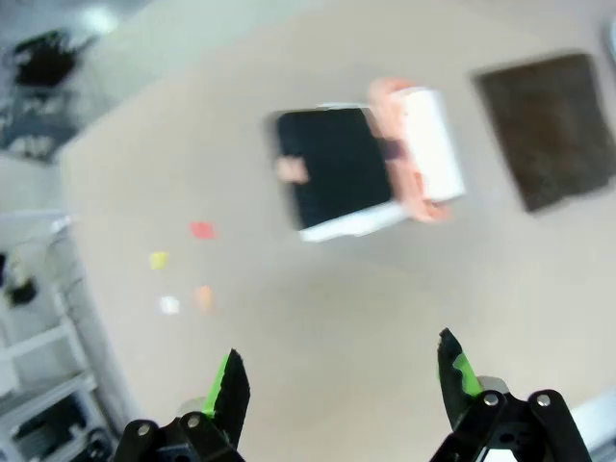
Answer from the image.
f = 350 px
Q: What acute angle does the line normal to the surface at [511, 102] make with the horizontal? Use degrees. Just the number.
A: 87
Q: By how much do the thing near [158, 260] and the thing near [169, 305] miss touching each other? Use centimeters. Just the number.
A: 4
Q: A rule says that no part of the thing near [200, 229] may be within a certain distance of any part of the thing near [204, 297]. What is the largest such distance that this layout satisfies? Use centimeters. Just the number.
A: 6
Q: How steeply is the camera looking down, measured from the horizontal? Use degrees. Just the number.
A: 78
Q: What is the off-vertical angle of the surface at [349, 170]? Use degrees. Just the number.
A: 45
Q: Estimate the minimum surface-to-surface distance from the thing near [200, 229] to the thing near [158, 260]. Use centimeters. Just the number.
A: 5
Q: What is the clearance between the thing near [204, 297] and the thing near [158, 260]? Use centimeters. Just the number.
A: 5
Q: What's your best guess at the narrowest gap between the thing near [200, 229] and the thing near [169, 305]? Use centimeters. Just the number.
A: 9
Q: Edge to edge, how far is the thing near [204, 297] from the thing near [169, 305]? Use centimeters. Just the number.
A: 3
